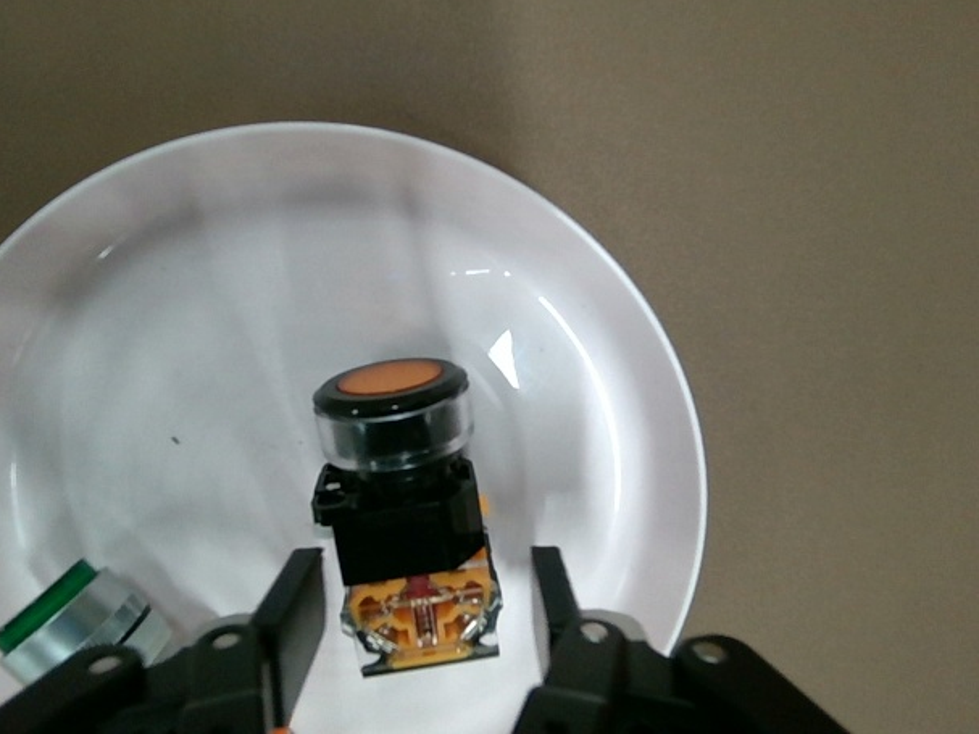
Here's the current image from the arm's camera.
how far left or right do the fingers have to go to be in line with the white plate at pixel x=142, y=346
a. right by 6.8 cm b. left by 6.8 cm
b
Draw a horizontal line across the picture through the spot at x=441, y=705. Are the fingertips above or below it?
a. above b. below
a
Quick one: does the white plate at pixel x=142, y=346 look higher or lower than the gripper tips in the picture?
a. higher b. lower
a
